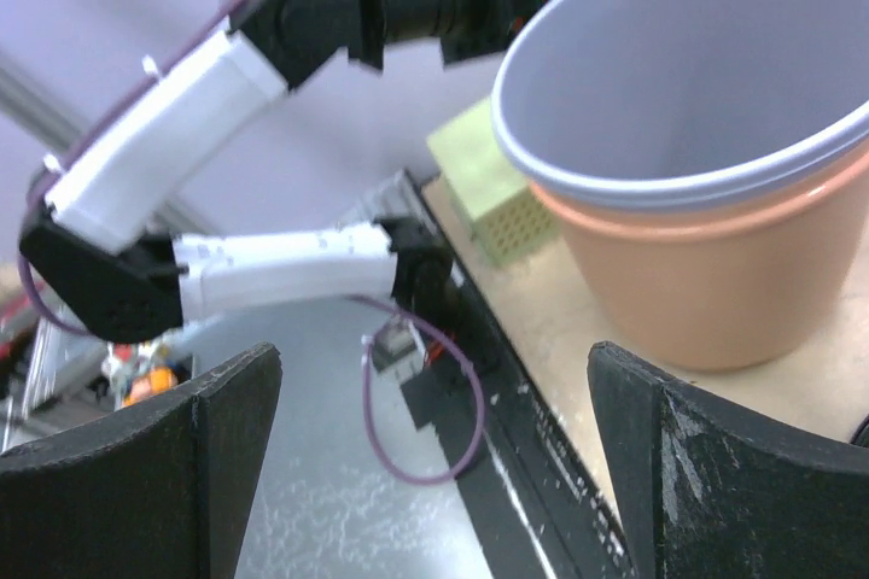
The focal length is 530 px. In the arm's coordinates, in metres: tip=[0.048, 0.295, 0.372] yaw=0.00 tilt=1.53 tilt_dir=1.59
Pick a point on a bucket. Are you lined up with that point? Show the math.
Bucket: at (701, 120)
Where the gripper would land, going straight down: (639, 557)
Offset right in the image ≈ 0.145 m
Offset up in the image ≈ 0.336 m
Image right, in the arm's axes = (cos(yaw), sin(yaw)) = (cos(0.00), sin(0.00)) = (1.000, 0.000)
Image up, in the arm's axes = (-sin(yaw), cos(yaw)) = (0.000, 1.000)
Move = offset right × image right + offset up × image up = 0.145 × (1.000, 0.000) + 0.336 × (0.000, 1.000) = (0.145, 0.336) m
New position = tip + move = (0.048, 0.295) + (0.145, 0.336) = (0.193, 0.631) m
Length of the move = √(0.145² + 0.336²) = 0.366 m
Lined up (within 0.02 m)? 0.366 ≥ 0.02, so no
